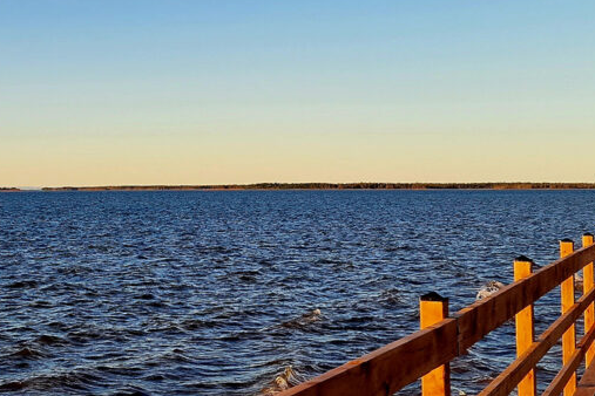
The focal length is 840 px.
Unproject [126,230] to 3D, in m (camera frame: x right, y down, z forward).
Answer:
(-13.31, 2.49, 68.81)

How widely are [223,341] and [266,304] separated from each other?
17.8ft

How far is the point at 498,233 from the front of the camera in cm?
5623

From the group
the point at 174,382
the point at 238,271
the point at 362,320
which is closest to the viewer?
the point at 174,382

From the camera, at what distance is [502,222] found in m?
76.0

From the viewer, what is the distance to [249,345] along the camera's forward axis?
17.7 meters

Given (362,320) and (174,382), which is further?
(362,320)

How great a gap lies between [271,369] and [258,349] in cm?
207

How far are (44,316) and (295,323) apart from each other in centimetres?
668

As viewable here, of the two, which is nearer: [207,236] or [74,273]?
[74,273]

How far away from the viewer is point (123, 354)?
17.1 m

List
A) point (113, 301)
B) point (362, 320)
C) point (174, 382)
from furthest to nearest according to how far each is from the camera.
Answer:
point (113, 301) > point (362, 320) > point (174, 382)

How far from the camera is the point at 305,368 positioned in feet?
49.3

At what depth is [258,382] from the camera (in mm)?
14199

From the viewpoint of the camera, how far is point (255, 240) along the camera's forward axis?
53.8 metres

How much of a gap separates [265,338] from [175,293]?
879 cm

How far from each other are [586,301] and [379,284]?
63.1ft

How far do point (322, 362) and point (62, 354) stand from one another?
534cm

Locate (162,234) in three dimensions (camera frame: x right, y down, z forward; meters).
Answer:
(-9.40, 2.57, 61.47)

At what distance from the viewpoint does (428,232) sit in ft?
193

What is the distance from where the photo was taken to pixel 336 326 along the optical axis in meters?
19.3

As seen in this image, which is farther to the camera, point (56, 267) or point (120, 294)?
point (56, 267)

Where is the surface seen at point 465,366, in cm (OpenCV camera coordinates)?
(289, 290, 1437)
